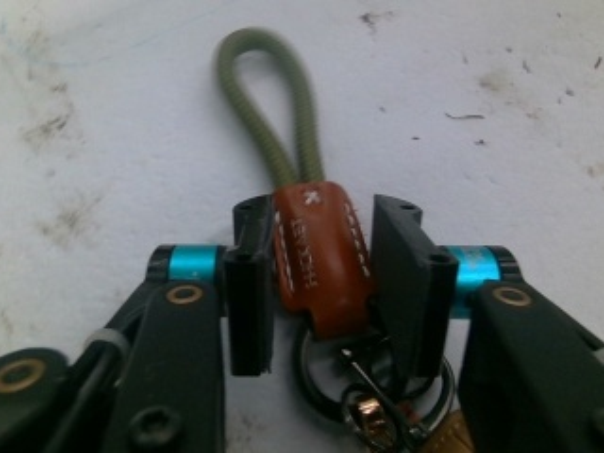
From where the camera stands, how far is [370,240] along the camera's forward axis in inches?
3.80

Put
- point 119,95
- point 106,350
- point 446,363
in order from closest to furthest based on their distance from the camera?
1. point 106,350
2. point 446,363
3. point 119,95

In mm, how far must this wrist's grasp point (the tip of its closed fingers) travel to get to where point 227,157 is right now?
42

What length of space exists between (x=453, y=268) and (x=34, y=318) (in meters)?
0.102

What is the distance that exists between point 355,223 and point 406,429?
47mm

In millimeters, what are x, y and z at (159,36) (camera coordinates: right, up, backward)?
(-53, 71, -149)

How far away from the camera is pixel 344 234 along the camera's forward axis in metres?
0.096

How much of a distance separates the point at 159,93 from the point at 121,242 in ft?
0.183

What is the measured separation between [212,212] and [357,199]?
42mm

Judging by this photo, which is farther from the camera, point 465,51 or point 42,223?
point 465,51

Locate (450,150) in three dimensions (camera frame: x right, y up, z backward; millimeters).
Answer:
(46, 24, -128)

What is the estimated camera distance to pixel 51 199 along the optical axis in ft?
0.389

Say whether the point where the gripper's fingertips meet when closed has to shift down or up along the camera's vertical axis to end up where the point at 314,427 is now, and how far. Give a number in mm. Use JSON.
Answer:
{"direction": "down", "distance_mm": 40}

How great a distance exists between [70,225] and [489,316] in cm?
10.9

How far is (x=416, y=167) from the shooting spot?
0.411 ft

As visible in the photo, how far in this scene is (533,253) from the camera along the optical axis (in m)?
0.113

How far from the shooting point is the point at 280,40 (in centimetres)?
14.6

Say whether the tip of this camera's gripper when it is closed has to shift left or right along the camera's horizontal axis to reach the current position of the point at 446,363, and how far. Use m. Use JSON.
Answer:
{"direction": "right", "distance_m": 0.025}

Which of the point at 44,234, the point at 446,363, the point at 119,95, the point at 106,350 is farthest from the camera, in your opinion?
the point at 119,95

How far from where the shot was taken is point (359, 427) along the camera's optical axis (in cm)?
9.0

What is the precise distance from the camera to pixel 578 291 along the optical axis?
0.109 m

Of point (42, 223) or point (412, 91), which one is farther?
point (412, 91)

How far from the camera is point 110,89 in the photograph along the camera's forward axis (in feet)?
0.452

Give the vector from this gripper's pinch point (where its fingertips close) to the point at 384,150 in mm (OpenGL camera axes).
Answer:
(19, 30, -15)

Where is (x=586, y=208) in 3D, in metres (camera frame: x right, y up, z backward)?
(0.081, 0.005, -0.120)

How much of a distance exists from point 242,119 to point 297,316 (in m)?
0.069
